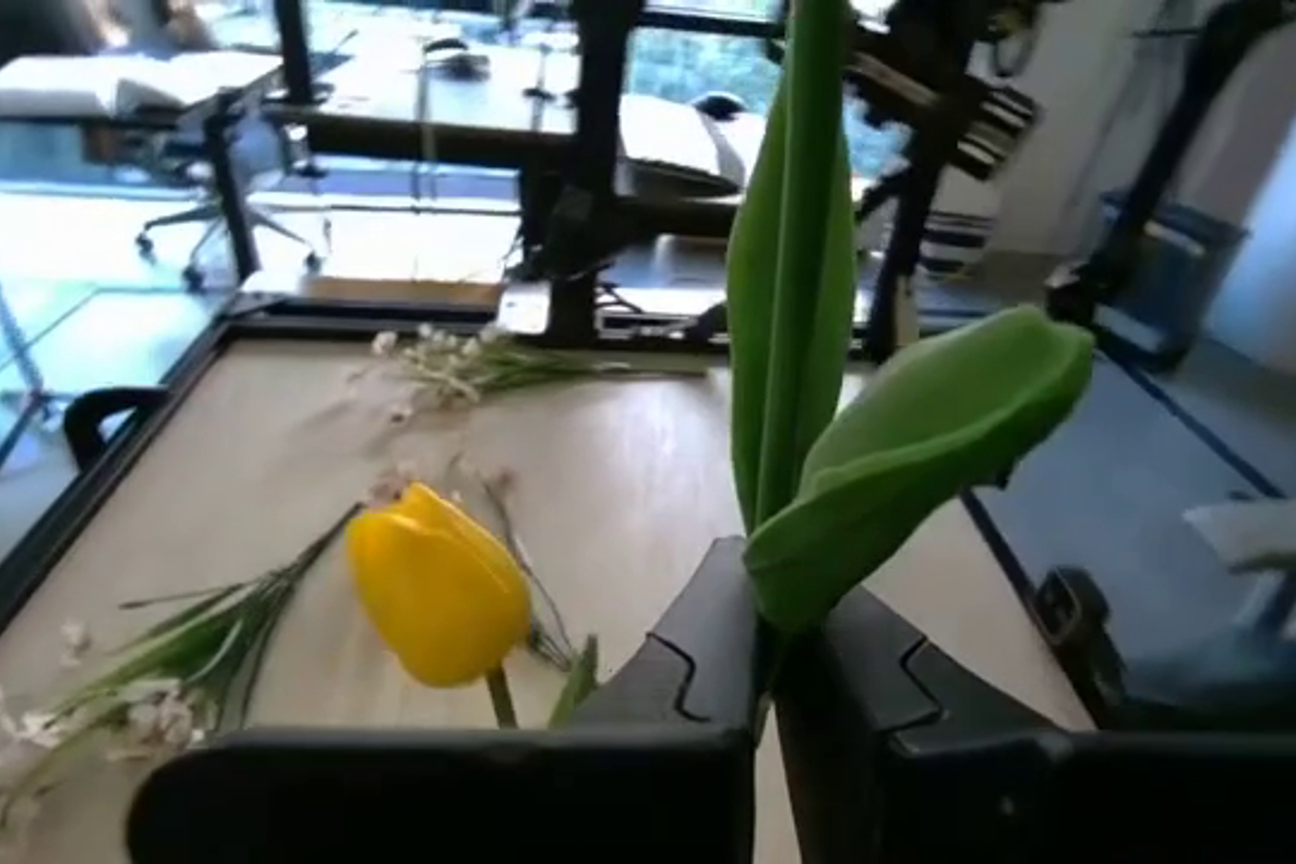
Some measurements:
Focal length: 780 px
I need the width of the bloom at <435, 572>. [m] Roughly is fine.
about 0.03 m
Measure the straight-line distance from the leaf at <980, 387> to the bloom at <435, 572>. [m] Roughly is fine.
about 0.13 m
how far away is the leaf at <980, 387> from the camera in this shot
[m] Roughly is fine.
about 0.08 m
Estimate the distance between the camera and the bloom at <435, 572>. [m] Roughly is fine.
about 0.17 m
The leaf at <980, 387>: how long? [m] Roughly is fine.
about 0.04 m
